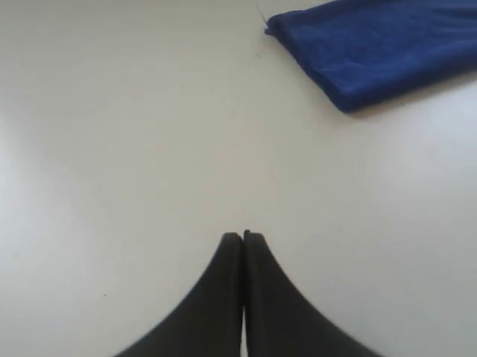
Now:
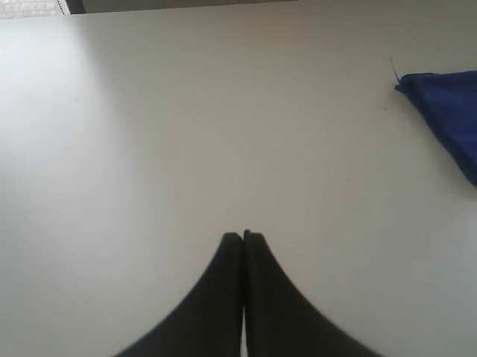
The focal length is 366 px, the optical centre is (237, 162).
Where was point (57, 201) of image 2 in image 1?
out of view
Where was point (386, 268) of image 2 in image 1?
[275, 212]
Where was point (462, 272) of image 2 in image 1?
[342, 197]
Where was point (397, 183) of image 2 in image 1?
[277, 127]
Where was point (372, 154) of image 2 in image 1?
[251, 103]
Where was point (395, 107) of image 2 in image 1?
[267, 52]
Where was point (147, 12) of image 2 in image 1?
out of view
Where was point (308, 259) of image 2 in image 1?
[202, 226]
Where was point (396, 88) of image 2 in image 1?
[266, 31]
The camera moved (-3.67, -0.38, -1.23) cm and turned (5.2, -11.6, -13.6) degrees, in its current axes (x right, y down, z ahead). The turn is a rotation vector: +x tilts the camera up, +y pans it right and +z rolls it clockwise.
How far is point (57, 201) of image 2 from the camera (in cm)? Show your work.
Same point in image 1: out of view, so can't triangulate
Depth by eye ~ 31.9 cm
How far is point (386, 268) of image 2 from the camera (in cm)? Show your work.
Same point in image 1: (275, 212)
Lens distortion: small
Corrected for the turn = (275, 212) rotated by (-5.2, 11.6, 13.6) degrees = (335, 266)
Parallax in x = 335 - 386 = -51 px
Pixels from centre = 335 - 237 = 98 px
Depth = (focal length * move right - pixels from centre * move ahead) / parallax = (366 * (-3.67) - 98 * (-1.23)) / (-51) = (-1343.22 - (-120.54)) / (-51) = -1222.68 / (-51) = 24.0 cm
